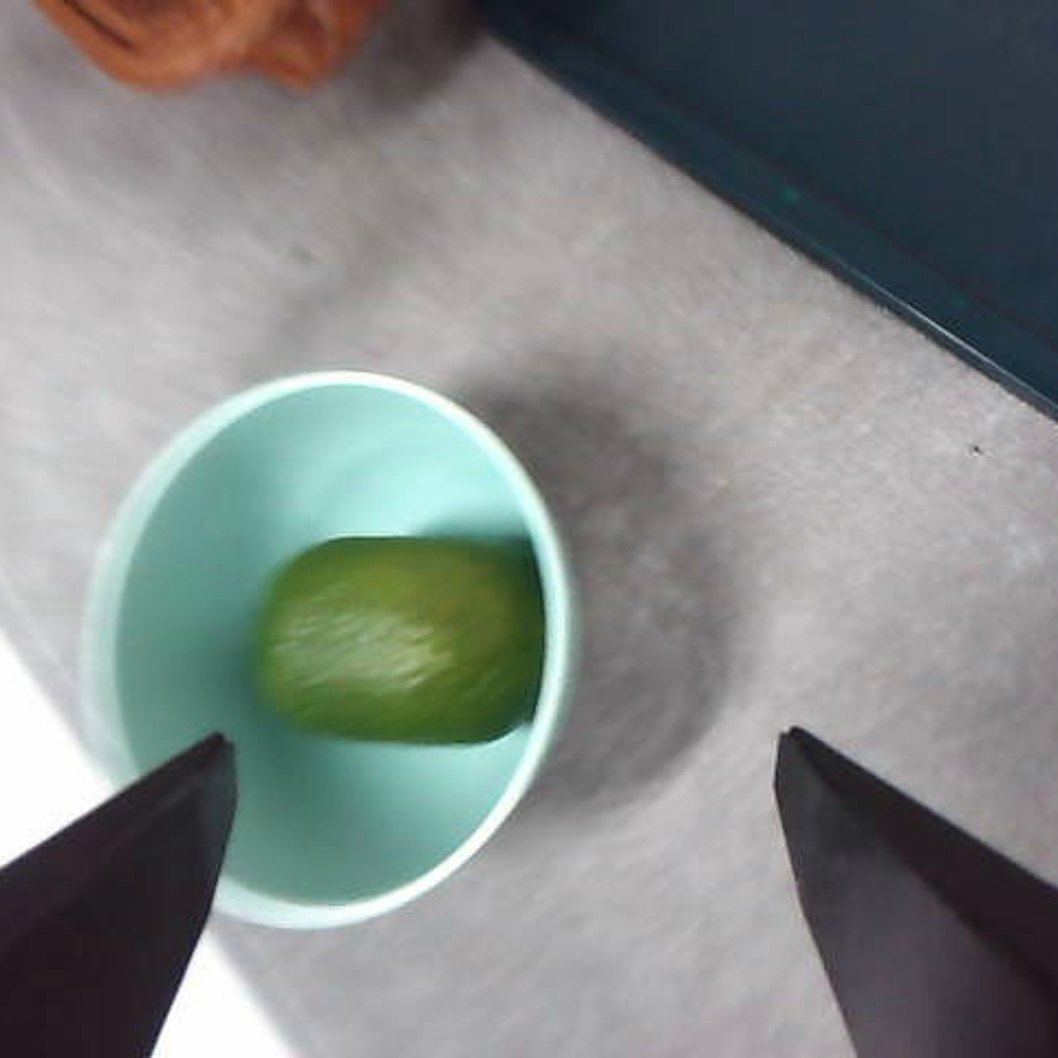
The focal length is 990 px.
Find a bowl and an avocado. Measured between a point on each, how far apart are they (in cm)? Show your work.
Bowl: at (225, 532), depth ≈ 25.6 cm
Avocado: at (402, 640), depth ≈ 22.0 cm
Gap in the image plane ≈ 5.4 cm
Depth gap = 25.6 − 22.0 = 3.6 cm
Total distance = √(gap in the image plane² + depth gap²) = √(5.4² + 3.6²) = 6.5 cm
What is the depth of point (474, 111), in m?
0.290
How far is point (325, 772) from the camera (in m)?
0.261
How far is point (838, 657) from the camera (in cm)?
23.1
